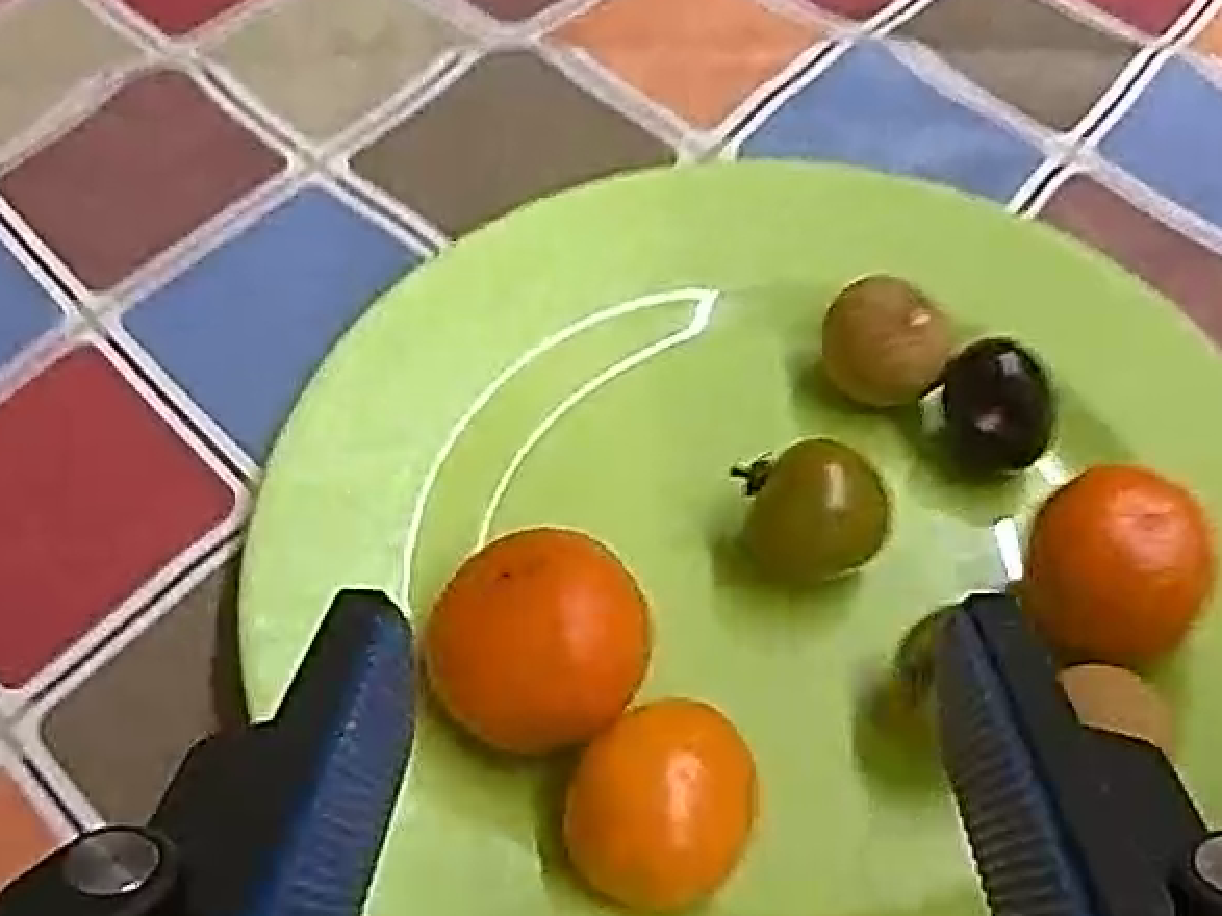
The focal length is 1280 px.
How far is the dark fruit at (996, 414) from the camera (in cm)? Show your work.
True span ≈ 2.9 cm
Edge pixels: (996, 338), (996, 473)
Span in pixels = 473 − 338 = 135 px
Distance = focal length × true span / span in pixels = 1280 × 2.9 / 135 = 27.5 cm
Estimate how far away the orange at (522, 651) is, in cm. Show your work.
True span ≈ 3.9 cm
Edge pixels: (448, 711), (625, 570)
Span in pixels = √((625 − 448)² + (711 − 570)²) = 226 px
Distance = focal length × true span / span in pixels = 1280 × 3.9 / 226 = 22.1 cm
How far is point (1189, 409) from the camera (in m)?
0.273
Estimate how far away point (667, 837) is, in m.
0.193
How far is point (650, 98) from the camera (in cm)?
36.3
